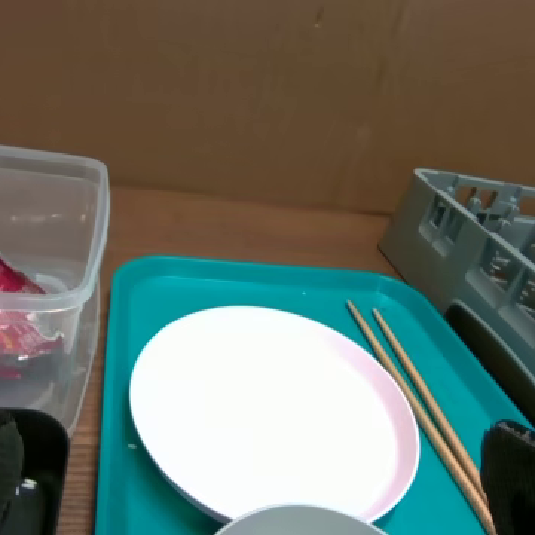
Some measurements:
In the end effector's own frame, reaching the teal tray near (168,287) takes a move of 7.5 cm left, 12.9 cm down and 30.2 cm forward.
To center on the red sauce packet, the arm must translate left.
